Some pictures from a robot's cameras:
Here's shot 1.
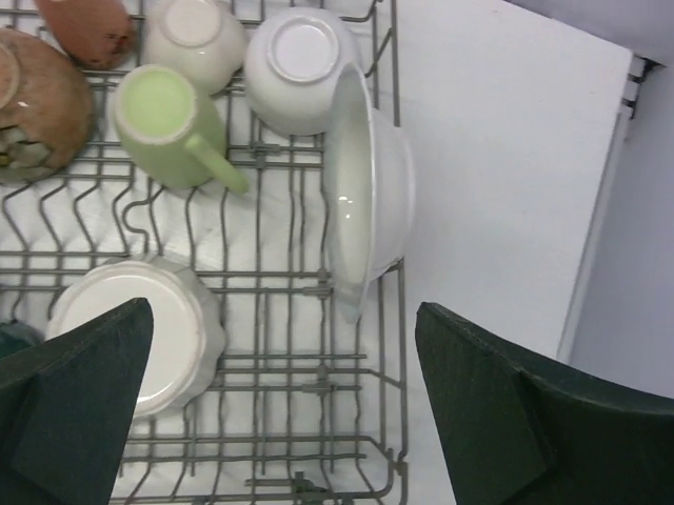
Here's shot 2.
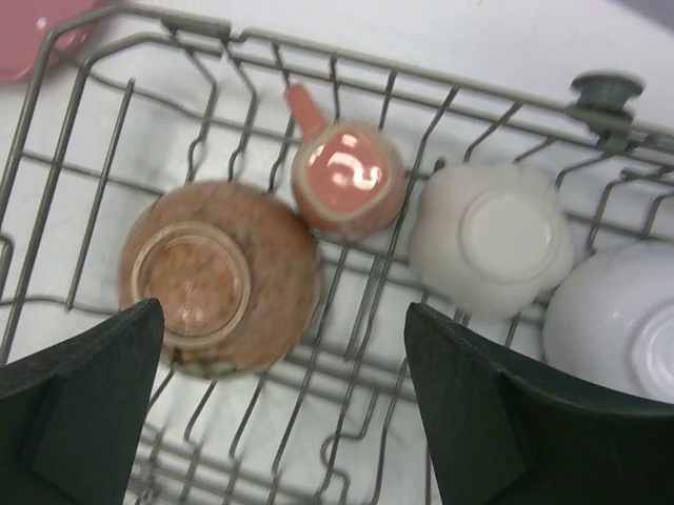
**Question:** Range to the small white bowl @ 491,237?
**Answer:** Around 253 millimeters

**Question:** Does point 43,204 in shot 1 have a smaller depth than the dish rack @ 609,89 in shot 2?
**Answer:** No

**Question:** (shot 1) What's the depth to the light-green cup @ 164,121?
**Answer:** Around 298 millimeters

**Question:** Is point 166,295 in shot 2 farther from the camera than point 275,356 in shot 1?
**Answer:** No

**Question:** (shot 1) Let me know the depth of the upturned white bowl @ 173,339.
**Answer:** Around 334 millimeters

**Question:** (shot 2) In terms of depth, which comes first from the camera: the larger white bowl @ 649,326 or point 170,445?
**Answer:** The larger white bowl @ 649,326

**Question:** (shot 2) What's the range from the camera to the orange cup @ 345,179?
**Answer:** Around 208 millimeters

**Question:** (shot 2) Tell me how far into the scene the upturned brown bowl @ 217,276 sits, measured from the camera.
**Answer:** Around 235 millimeters

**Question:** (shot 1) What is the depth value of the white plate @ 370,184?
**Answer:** Around 258 millimeters

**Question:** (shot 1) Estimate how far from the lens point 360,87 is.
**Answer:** Around 288 millimeters

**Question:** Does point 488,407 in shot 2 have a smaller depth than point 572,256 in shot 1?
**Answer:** Yes

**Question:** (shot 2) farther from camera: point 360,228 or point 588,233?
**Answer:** Point 588,233

